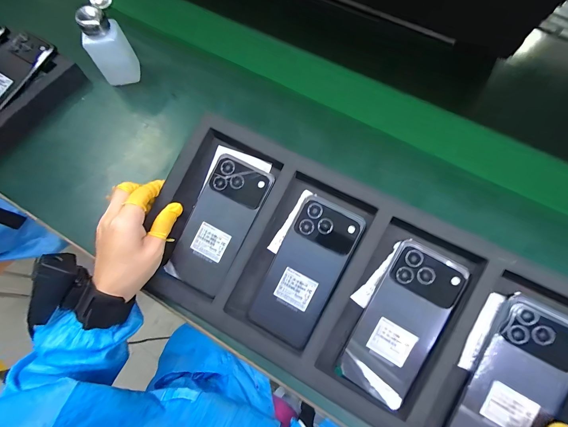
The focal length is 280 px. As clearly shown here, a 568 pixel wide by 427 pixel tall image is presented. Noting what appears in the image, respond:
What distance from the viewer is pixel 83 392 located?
0.748ft

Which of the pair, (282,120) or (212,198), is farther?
(282,120)

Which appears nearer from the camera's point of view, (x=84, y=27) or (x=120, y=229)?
(x=120, y=229)

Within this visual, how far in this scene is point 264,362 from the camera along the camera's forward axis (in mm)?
340

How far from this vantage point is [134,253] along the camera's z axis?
0.285m

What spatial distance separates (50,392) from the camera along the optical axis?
0.729 feet

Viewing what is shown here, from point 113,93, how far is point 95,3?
0.127m

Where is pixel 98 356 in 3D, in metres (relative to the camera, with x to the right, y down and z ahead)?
(-0.187, 0.144, 0.278)

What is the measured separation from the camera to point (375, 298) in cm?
29.9

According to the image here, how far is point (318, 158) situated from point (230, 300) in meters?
0.259

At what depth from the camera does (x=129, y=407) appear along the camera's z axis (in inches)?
9.91

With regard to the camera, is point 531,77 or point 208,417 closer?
point 208,417

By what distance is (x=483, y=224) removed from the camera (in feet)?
1.269

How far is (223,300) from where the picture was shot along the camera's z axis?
1.015ft

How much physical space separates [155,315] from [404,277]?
92.3cm

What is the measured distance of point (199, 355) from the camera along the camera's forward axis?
432 millimetres

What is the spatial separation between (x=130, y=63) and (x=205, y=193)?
28.6 centimetres

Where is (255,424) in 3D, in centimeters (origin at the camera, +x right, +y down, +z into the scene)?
(-2.7, 19.5, 25.4)

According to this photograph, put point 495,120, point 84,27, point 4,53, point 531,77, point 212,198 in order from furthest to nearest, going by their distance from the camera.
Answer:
point 495,120 → point 531,77 → point 4,53 → point 84,27 → point 212,198

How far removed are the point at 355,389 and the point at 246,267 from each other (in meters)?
0.171

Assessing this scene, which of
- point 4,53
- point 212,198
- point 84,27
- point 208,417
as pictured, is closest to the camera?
point 208,417

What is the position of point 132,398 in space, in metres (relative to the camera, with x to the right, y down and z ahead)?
(-0.144, 0.175, 0.262)

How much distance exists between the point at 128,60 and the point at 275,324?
0.455 m
